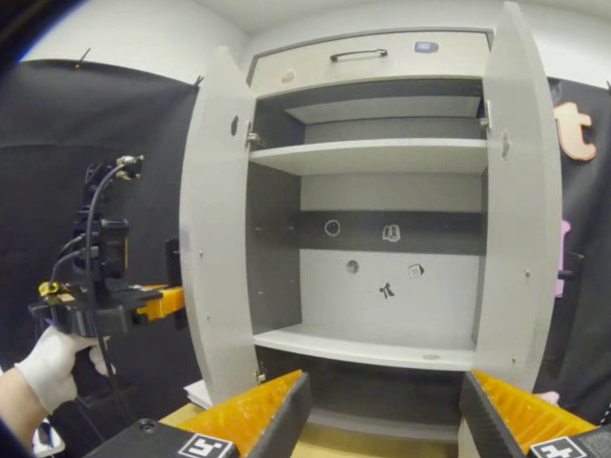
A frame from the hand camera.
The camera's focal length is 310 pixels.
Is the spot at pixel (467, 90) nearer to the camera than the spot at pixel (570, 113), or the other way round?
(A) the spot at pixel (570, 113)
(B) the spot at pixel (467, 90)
B
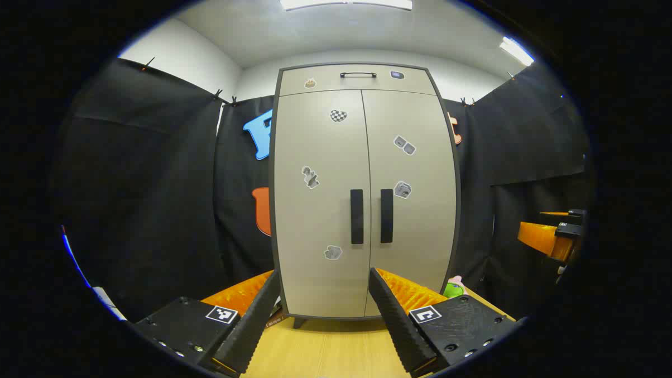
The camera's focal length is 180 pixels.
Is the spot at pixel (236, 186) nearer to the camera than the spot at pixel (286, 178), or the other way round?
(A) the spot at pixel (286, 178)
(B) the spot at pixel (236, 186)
A
